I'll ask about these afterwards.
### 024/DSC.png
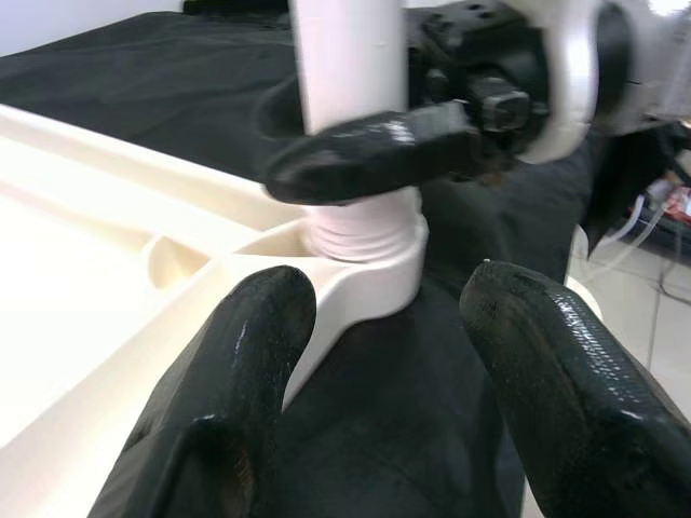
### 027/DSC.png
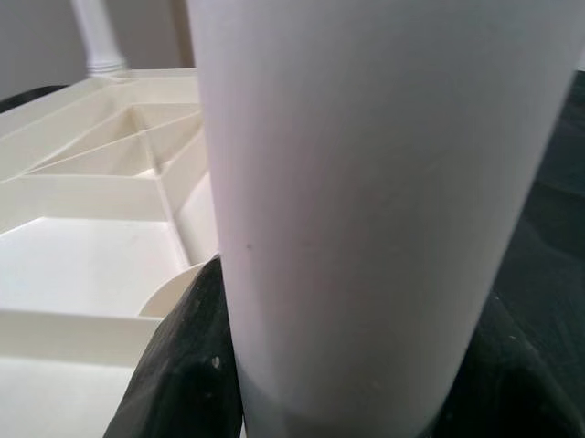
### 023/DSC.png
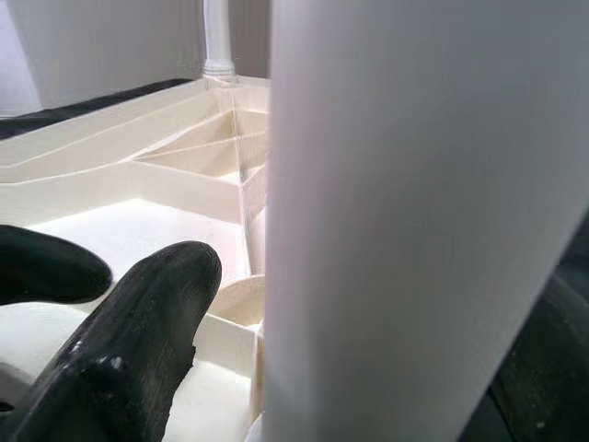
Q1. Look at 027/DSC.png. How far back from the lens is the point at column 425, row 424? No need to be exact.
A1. Roughly 6 cm.

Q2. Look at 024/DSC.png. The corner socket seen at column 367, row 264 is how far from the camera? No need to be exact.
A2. About 19 cm.

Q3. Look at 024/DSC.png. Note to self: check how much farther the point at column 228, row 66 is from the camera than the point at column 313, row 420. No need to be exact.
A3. The gap is 29 cm.

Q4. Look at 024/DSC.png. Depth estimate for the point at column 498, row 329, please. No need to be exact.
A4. Roughly 8 cm from the viewpoint.

